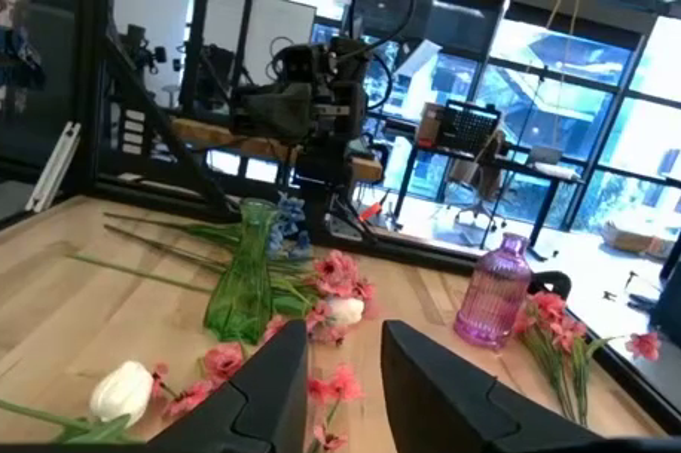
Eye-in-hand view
1. Across, is the white tulip at (122, 392) bigger than 10 cm? Answer yes or no.
no
2. What's the distance from my viewpoint to the green vase?
50.4 cm
